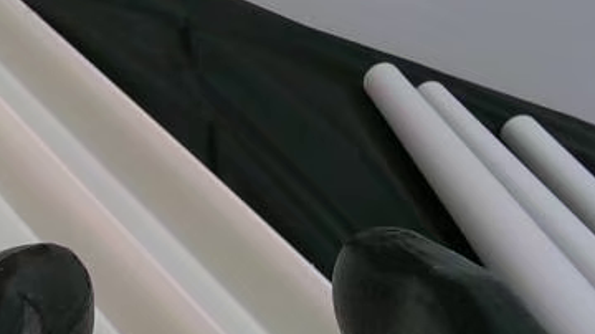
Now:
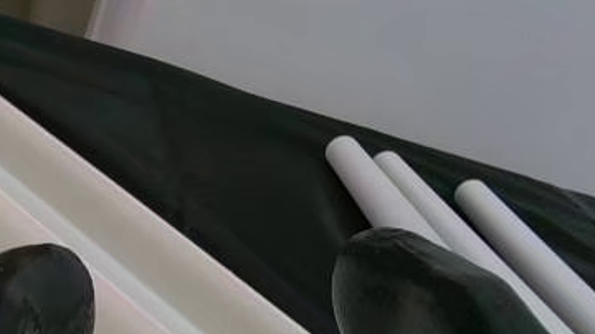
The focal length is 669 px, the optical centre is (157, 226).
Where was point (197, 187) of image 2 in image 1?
[230, 112]
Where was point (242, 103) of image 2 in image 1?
[277, 28]
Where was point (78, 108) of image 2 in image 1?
[104, 27]
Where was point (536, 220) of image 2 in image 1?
[585, 161]
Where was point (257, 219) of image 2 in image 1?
[293, 146]
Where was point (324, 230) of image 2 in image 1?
[365, 161]
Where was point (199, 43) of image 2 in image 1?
out of view
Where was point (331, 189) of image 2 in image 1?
[371, 119]
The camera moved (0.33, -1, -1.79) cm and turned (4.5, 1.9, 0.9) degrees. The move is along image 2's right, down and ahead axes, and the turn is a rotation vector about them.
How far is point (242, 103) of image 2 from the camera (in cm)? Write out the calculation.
Same point in image 1: (277, 28)
Lens distortion: small
Without the rotation = (277, 28) rotated by (-4.5, -1.9, -0.9) degrees = (249, 83)
Shift in y = 83 − 103 = -20 px
Pixels from centre = 83 − 226 = -143 px
Depth = (focal length × move down − pixels from centre × move ahead) / shift = (669 × (-1) − (-143) × (-1.79)) / (-20) = (-669 − 255.97) / (-20) = -924.97 / (-20) = 46.2 cm
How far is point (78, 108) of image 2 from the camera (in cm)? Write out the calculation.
Same point in image 1: (104, 27)
Lens distortion: small
Without the rotation = (104, 27) rotated by (-4.5, -1.9, -0.9) degrees = (80, 83)
Shift in y = 83 − 108 = -25 px
Pixels from centre = 83 − 226 = -143 px
Depth = (focal length × move down − pixels from centre × move ahead) / shift = (669 × (-1) − (-143) × (-1.79)) / (-25) = (-669 − 255.97) / (-25) = -924.97 / (-25) = 37.0 cm
